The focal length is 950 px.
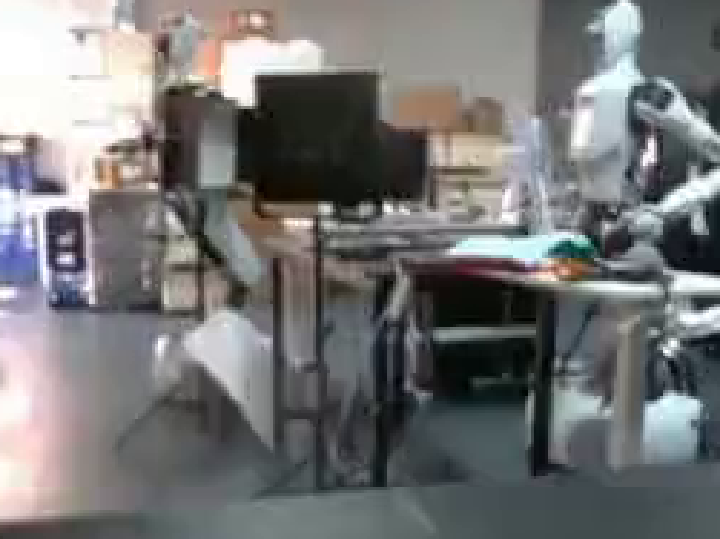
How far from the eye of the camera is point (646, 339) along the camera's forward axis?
1.989 metres

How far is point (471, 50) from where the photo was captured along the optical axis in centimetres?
680.8

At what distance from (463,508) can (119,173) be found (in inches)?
238.89

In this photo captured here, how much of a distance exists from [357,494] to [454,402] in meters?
3.538

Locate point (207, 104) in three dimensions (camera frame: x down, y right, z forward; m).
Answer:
(-0.555, -0.522, 3.282)

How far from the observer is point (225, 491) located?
306.6 cm

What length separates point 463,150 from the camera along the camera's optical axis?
6874mm

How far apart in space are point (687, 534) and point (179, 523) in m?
0.343

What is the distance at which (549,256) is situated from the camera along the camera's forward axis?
213.6 centimetres

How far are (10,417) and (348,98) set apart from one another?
228.1 centimetres

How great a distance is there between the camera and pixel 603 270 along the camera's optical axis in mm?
2042

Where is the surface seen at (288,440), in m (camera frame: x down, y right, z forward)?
(0.656, -0.277, 3.581)

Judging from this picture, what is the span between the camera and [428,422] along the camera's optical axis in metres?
3.829

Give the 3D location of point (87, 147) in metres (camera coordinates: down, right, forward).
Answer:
(-0.834, -1.892, 6.590)

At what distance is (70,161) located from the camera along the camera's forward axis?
658.0 centimetres

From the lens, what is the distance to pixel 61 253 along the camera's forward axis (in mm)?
6378

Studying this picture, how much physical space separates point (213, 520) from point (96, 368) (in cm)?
435.0

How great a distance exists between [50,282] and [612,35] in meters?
4.453
